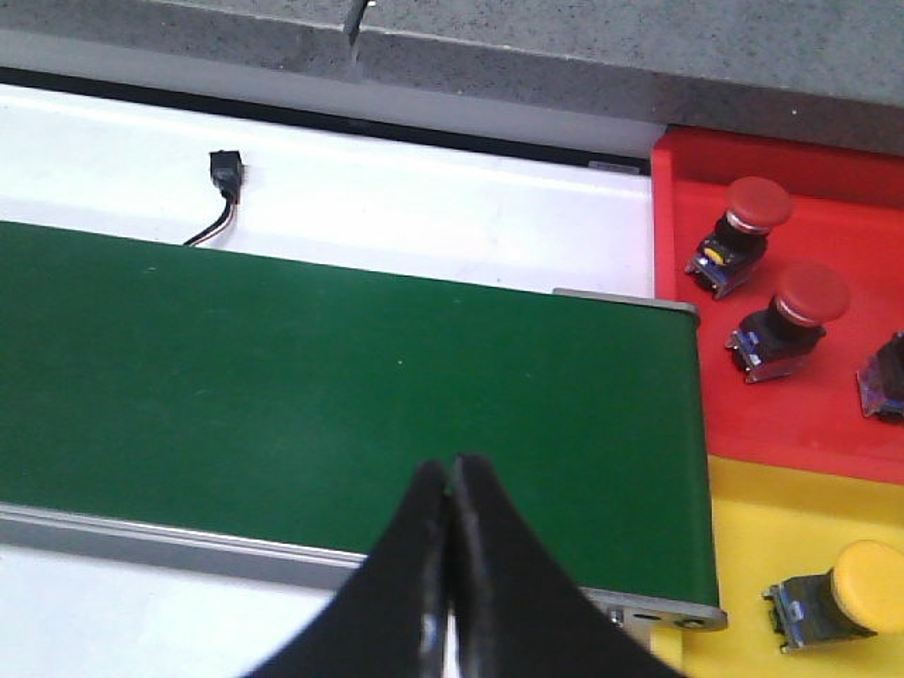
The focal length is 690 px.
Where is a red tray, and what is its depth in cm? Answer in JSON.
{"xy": [801, 420], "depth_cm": 41.0}
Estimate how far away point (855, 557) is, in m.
0.293
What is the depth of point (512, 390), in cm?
33.9
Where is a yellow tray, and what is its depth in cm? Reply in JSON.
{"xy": [783, 521], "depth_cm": 37.6}
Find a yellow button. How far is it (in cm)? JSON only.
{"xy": [867, 575], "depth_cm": 28.8}
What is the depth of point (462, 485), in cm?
10.1
